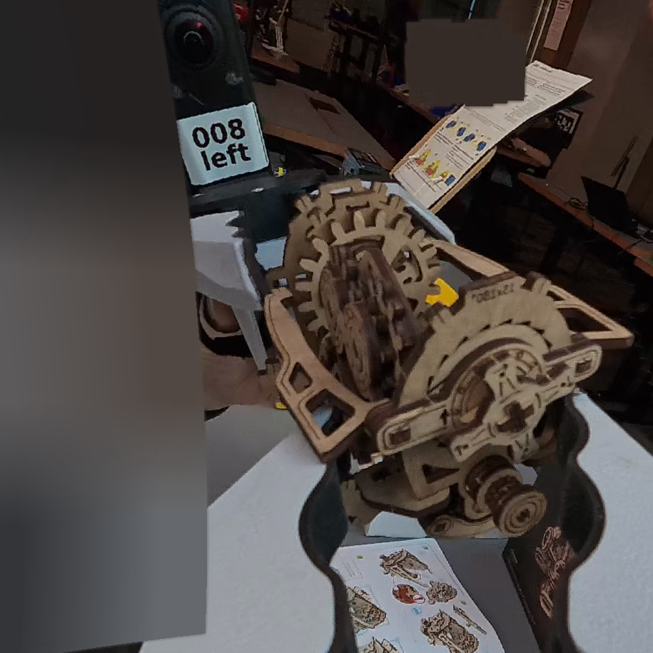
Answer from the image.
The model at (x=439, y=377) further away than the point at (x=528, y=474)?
no
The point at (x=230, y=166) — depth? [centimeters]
about 32.1 cm
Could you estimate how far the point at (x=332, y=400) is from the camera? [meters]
about 0.124 m
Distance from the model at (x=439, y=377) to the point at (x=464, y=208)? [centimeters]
about 446.5 cm
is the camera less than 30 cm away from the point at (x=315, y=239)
yes
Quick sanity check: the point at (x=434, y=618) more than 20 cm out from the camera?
yes
